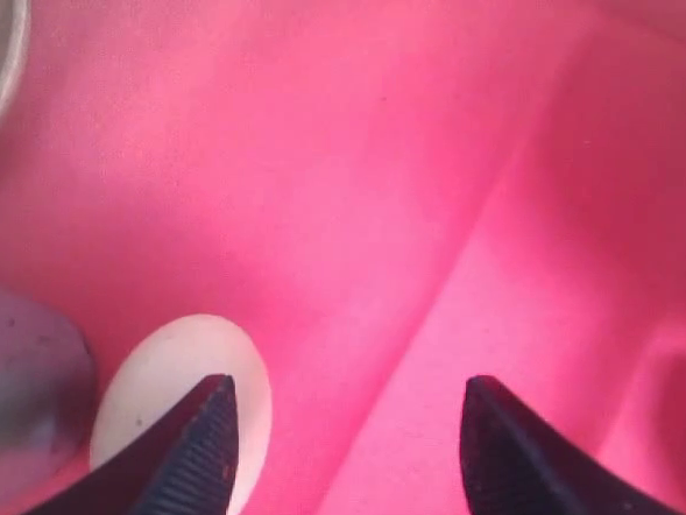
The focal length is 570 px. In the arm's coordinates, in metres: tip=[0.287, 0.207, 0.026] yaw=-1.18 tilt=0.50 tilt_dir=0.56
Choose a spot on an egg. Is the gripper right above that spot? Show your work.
Egg: at (195, 346)
Spot straight below the gripper: (363, 395)
Gap right in the picture ≈ -0.039 m
Gap up in the picture ≈ 0.014 m
Picture right, in the arm's axes = (cos(yaw), sin(yaw)) = (cos(-1.18), sin(-1.18)) = (0.381, -0.925)
Picture up, in the arm's axes = (-sin(yaw), cos(yaw)) = (0.925, 0.381)
Move = gap right · picture right + gap up · picture up = -0.039 · (0.381, -0.925) + 0.014 · (0.925, 0.381) = (-0.002, 0.041) m
Goal = tip + move = (0.287, 0.207) + (-0.002, 0.041) = (0.285, 0.248) m
Distance to move = √((-0.002)² + 0.041²) = 0.041 m
Lined up (within 0.02 m)? 0.041 ≥ 0.02, so no
